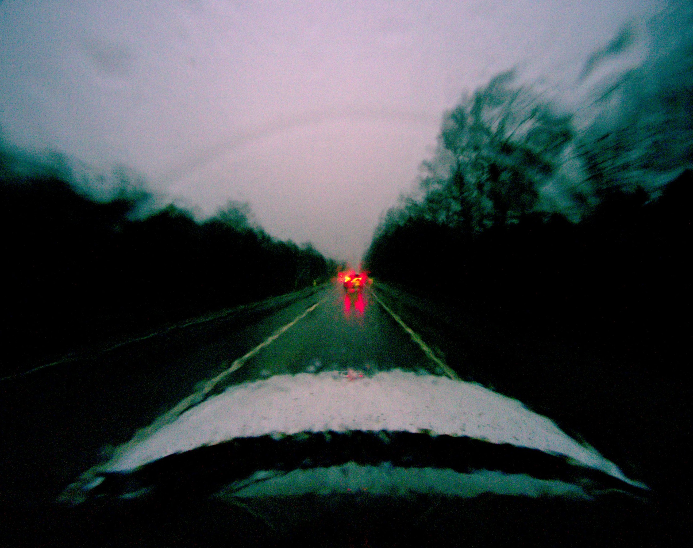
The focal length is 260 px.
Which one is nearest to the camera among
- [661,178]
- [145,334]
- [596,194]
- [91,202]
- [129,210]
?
[145,334]

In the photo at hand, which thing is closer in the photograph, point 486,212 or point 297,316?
point 297,316

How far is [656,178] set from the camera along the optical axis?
865 centimetres

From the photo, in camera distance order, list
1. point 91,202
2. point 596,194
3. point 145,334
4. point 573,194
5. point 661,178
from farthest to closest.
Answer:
point 91,202
point 573,194
point 596,194
point 661,178
point 145,334

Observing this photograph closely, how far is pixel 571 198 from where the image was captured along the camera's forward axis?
35.5 ft

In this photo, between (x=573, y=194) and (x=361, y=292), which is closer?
(x=573, y=194)

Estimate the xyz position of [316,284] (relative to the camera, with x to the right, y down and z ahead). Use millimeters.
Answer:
(-5205, 1745, 39098)

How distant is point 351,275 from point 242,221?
17678 mm

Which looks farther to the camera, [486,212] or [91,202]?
[486,212]

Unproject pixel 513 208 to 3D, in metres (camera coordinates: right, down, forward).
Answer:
(9.62, -3.77, 15.40)

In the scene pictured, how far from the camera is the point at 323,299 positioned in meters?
16.3

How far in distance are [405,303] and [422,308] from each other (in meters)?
2.84

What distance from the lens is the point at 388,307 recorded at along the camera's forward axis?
11726 mm

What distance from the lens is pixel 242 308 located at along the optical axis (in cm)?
1226

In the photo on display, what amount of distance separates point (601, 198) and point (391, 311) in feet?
29.0

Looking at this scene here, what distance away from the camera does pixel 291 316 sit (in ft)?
28.8

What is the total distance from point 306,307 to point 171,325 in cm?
471

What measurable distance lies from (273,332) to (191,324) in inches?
152

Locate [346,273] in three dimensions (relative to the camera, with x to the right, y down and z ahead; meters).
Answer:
(-0.40, 0.07, 22.94)

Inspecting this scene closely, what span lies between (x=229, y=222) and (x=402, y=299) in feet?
84.3

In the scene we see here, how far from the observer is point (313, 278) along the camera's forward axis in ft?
128

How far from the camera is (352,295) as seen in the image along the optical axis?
22.9 meters

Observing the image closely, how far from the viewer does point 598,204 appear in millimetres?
9838
